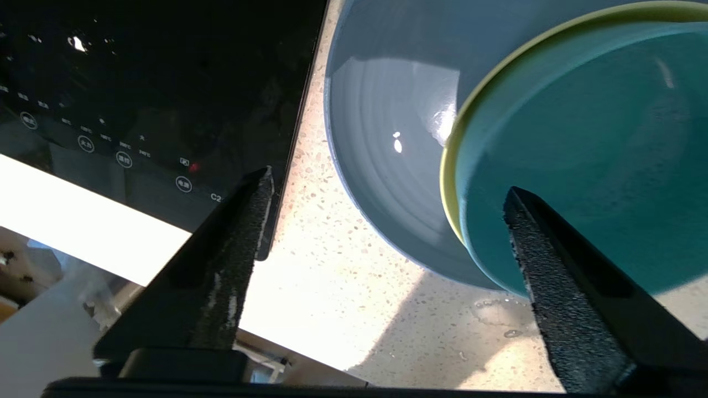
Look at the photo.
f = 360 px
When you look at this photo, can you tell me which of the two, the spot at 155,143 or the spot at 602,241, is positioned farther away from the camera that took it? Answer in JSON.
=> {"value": "spot at 155,143"}
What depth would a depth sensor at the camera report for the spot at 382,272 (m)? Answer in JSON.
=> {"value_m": 0.250}
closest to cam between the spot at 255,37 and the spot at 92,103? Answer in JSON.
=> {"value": "spot at 255,37"}
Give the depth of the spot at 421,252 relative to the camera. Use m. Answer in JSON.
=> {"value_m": 0.198}
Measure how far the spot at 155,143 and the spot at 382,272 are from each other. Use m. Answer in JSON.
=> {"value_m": 0.169}
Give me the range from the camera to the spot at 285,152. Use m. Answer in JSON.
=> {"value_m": 0.211}
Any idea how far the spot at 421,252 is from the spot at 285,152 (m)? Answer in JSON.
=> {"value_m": 0.096}
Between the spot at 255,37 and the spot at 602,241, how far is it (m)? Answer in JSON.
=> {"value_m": 0.193}
